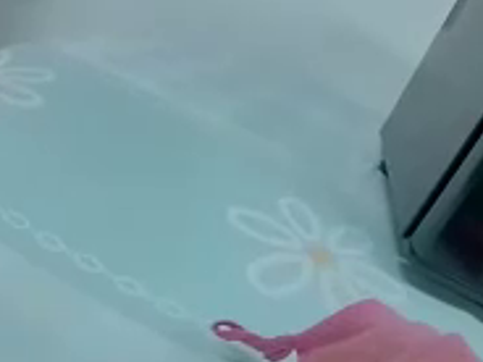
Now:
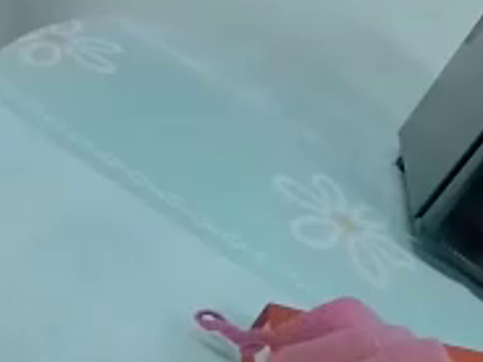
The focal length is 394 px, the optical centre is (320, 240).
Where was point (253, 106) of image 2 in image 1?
[210, 121]
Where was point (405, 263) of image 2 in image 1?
[392, 294]
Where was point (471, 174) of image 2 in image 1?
[464, 181]
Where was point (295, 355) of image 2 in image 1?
moved
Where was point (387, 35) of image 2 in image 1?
[358, 27]
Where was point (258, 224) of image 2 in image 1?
[209, 274]
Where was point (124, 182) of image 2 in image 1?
[39, 244]
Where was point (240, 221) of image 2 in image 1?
[185, 274]
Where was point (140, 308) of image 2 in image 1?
out of view
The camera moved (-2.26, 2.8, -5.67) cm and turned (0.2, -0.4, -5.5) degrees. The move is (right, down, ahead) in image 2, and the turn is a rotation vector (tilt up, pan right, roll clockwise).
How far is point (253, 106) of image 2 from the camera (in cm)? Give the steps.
Match in image 1: (210, 121)
Lens distortion: too large to triangulate
Depth by eye ~ 48.2 cm
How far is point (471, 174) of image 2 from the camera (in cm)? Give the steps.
Match in image 1: (464, 181)
Lens distortion: too large to triangulate
Depth by eye ~ 35.3 cm
